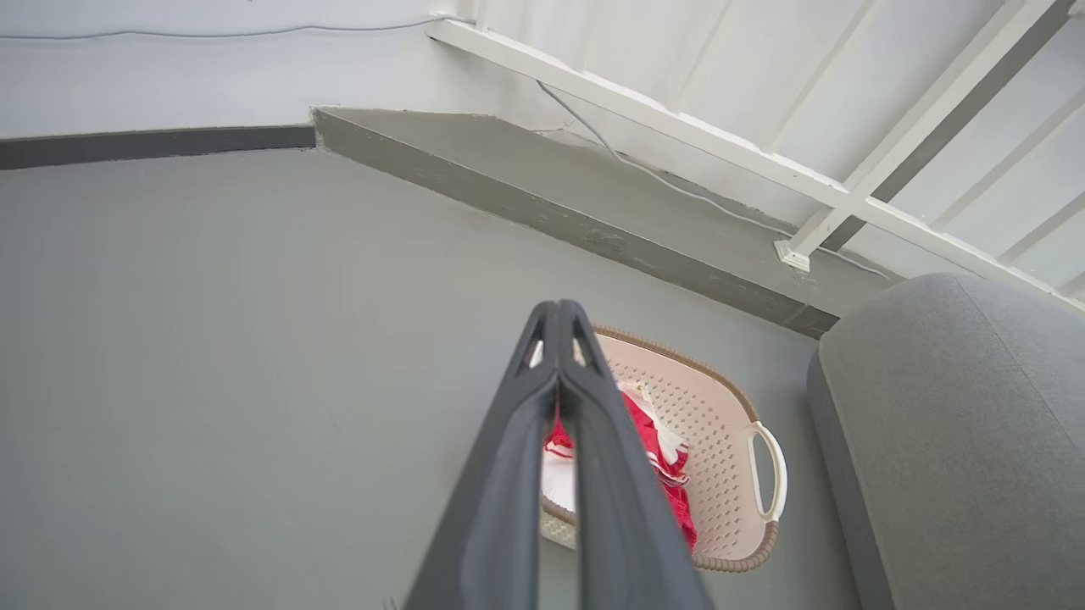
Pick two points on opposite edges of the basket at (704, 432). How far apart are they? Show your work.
Real size ≈ 23.4 cm
Edges: (669, 350), (761, 562)
Size in pixels = sqrt((761 - 669)^2 + (562 - 350)^2) = 231 px
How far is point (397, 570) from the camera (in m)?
0.400
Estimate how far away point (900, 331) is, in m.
0.536
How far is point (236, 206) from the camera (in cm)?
63.6
